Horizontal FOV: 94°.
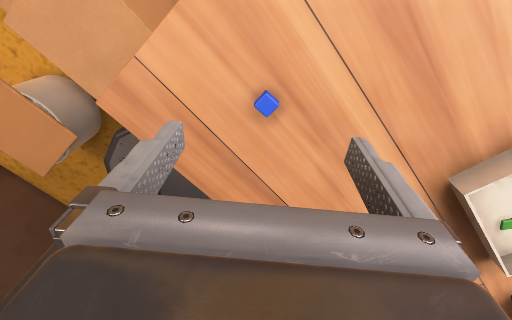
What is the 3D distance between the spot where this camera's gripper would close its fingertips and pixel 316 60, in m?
0.10

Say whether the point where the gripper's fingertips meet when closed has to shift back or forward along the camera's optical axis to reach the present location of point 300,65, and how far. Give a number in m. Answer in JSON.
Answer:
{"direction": "forward", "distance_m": 0.052}

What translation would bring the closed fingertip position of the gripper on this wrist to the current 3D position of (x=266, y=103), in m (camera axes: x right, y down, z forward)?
(0.003, -0.040, 0.060)

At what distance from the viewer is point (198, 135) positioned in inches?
10.15

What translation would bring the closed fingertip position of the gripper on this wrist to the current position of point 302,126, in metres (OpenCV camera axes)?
(0.041, -0.022, 0.084)

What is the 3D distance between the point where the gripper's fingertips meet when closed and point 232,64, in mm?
96

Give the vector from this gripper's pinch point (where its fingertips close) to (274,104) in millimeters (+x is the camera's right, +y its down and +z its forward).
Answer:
(10, -39, 60)

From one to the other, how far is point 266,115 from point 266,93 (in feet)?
0.07

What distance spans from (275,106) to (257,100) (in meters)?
0.02

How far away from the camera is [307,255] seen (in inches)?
2.48

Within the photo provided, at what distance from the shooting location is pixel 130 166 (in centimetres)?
11.0

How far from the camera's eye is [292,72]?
0.718 ft

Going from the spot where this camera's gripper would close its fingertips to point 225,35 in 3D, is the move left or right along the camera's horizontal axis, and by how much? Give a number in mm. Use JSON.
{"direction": "left", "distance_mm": 33}

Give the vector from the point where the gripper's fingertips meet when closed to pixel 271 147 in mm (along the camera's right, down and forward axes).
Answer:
(10, -1, 98)

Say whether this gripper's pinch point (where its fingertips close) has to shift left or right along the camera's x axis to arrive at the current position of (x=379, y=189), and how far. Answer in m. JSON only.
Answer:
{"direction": "right", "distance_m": 0.053}

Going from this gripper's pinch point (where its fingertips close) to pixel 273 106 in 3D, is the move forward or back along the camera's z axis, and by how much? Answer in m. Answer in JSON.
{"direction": "forward", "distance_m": 0.061}

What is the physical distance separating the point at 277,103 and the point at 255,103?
0.02 metres

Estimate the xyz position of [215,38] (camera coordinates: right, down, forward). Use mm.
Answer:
(-35, -104, 207)

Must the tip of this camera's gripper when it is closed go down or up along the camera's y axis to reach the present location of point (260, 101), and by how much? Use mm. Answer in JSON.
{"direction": "up", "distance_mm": 42}

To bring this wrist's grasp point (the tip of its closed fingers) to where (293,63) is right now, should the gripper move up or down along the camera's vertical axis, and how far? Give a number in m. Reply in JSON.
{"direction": "up", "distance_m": 0.074}
